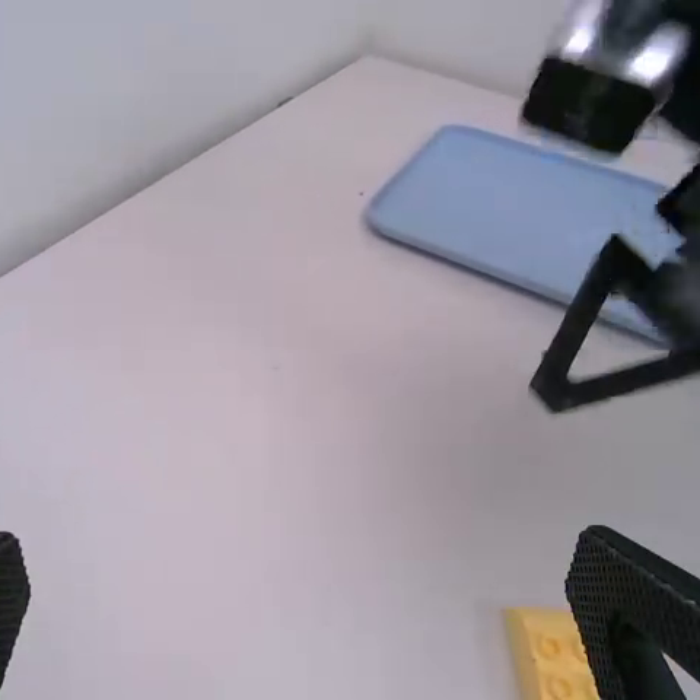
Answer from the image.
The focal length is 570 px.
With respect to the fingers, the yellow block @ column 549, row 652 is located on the right.
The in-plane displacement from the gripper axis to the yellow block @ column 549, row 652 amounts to 11 cm right and 15 cm down.
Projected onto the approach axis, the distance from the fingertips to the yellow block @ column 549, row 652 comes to 9 cm.
